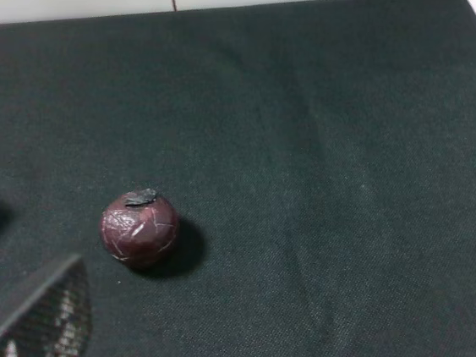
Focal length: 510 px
Query: Teleop check — nudging the hand 5 in forward, would it still be short of the maroon ball? Answer in JSON.
Result: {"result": true}
Query: is the maroon ball more right than the gripper fingers
Answer in JSON.
Result: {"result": false}
